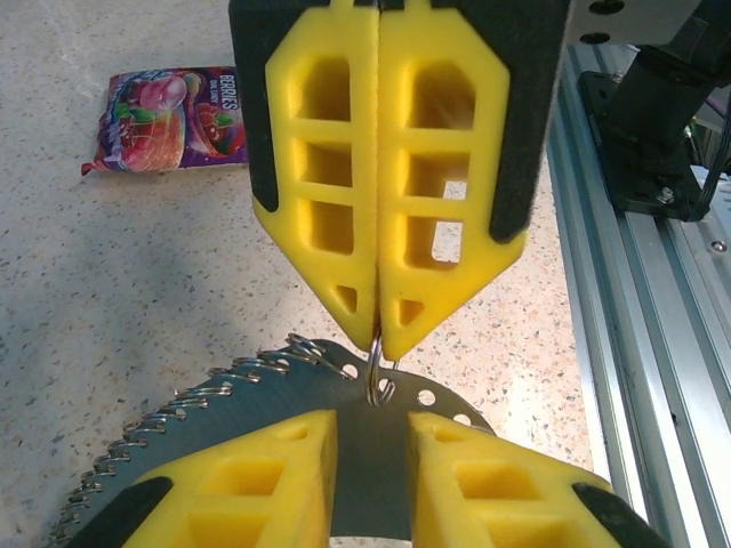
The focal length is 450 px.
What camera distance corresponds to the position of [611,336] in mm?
266

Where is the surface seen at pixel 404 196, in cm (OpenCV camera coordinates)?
(0.7, -1.3, 7.4)

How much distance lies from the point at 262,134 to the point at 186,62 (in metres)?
0.411

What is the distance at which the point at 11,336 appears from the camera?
234mm

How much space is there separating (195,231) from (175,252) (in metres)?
0.021

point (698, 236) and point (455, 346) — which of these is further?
point (698, 236)

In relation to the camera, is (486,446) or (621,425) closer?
(486,446)

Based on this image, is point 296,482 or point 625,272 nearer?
point 296,482

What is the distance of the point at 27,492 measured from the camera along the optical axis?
191 mm

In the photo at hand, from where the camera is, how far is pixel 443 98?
0.245 ft

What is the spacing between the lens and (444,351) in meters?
0.249

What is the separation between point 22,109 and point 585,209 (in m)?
0.452

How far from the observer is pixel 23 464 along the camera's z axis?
7.76 inches

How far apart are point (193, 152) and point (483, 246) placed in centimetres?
28.3

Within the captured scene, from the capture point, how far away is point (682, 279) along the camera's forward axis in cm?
29.6

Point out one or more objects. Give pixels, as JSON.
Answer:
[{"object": "thin wire ring", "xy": [379, 380]}]

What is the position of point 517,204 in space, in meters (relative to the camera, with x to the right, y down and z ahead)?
(0.023, -0.010, 0.068)

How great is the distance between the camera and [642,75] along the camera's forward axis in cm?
34.3
